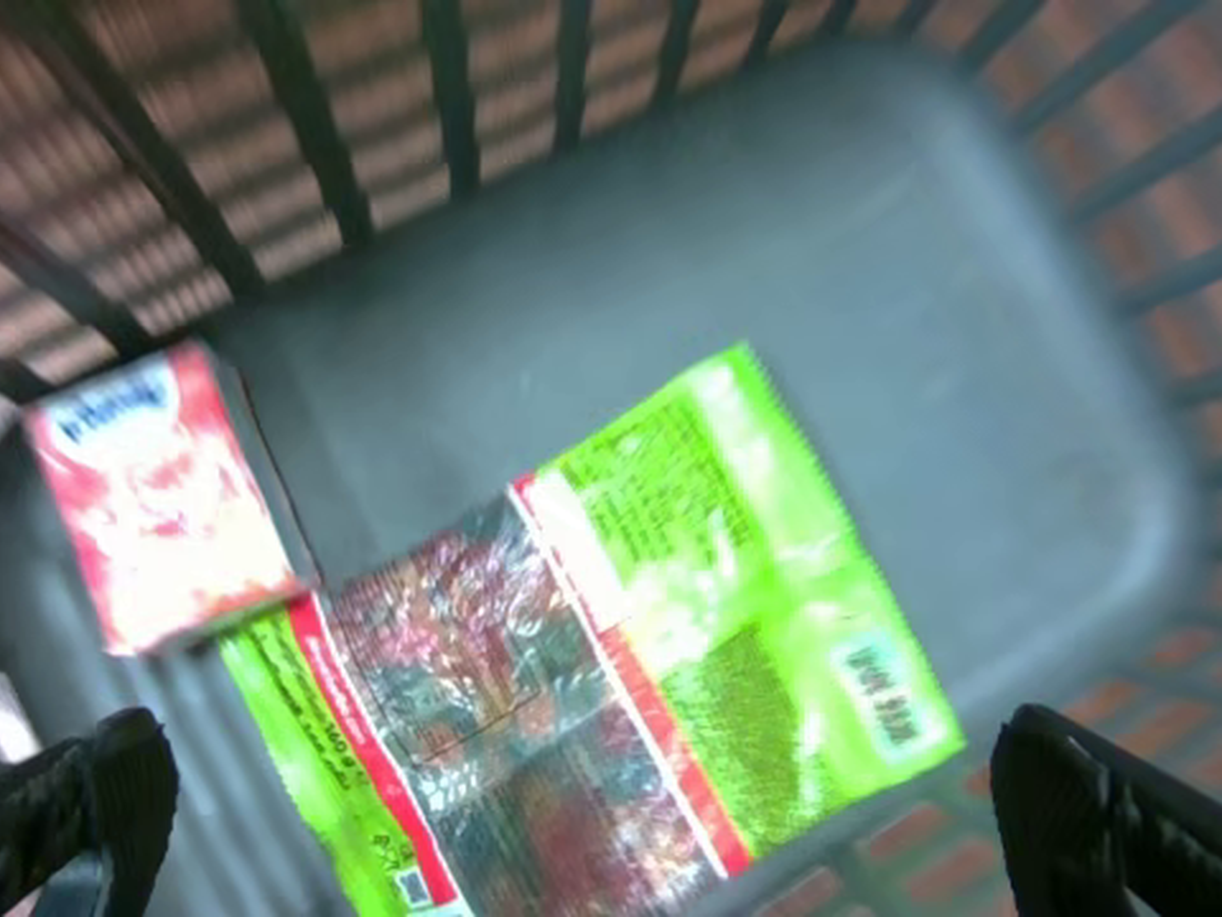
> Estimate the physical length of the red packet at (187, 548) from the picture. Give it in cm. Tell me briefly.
Somewhere around 7.6 centimeters.
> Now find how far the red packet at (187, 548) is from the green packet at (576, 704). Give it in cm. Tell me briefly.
Approximately 11.5 centimeters.
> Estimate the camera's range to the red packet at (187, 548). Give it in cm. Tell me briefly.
About 22.2 centimeters from the camera.
